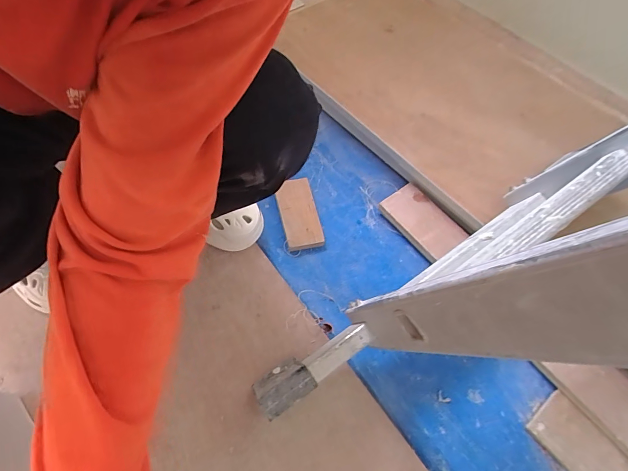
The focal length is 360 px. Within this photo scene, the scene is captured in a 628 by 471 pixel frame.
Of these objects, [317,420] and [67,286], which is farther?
[317,420]

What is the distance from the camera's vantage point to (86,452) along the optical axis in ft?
0.69

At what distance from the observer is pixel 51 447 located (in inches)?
8.41

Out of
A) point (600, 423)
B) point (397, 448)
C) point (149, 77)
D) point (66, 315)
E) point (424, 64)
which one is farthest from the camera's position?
point (424, 64)

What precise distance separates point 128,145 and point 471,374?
1.879 feet

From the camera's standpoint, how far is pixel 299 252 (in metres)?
0.65

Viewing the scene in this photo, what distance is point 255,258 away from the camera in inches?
23.49

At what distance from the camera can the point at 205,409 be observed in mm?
476

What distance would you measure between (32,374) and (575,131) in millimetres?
1017

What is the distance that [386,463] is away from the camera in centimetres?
47.5

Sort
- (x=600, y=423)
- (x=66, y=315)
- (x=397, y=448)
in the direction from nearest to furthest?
(x=66, y=315), (x=397, y=448), (x=600, y=423)

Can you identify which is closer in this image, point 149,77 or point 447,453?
point 149,77

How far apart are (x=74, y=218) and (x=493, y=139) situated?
0.71 meters

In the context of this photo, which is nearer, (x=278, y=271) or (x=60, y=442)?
(x=60, y=442)

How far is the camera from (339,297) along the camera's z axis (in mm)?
618

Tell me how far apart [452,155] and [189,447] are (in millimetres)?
633

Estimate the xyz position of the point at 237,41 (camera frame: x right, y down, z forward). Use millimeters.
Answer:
(-44, -111, 204)

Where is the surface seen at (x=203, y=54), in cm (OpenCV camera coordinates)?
(-6.3, -10.2, 19.9)

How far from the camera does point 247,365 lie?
512mm

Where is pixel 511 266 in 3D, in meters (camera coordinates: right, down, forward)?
(0.104, 0.017, 0.206)

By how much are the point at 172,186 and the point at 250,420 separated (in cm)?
37.2

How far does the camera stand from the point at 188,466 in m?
0.45

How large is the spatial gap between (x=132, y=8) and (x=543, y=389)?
684 millimetres
